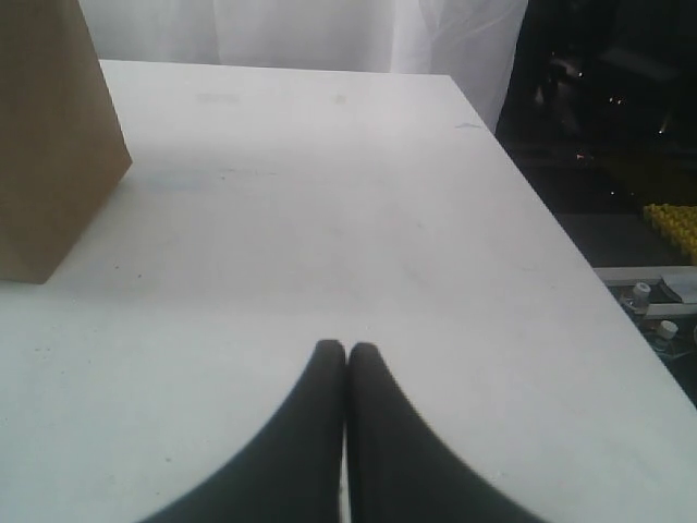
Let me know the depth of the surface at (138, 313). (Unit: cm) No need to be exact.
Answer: 34 centimeters
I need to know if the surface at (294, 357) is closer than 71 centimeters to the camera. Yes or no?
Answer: yes
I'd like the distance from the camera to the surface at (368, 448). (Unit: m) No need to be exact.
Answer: 0.08 meters
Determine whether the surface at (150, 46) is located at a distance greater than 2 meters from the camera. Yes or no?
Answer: no
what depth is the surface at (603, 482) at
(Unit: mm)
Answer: 272 millimeters
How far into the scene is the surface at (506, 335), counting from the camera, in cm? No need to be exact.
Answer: 35 centimeters
